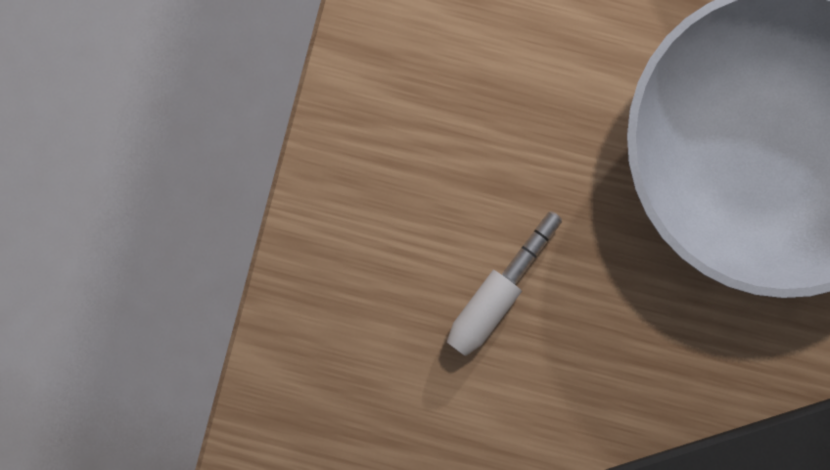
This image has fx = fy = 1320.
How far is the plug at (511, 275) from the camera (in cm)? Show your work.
Actual span ≈ 6.1 cm
Edges: (456, 349), (556, 215)
Span in the image = √((556 − 456)² + (349 − 215)²) = 167 px
Distance from the camera = focal length × actual span / span in the image = 1320 × 6.1 / 167 = 48.2 cm
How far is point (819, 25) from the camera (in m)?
0.474
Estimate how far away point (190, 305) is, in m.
1.274
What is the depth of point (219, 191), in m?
1.280
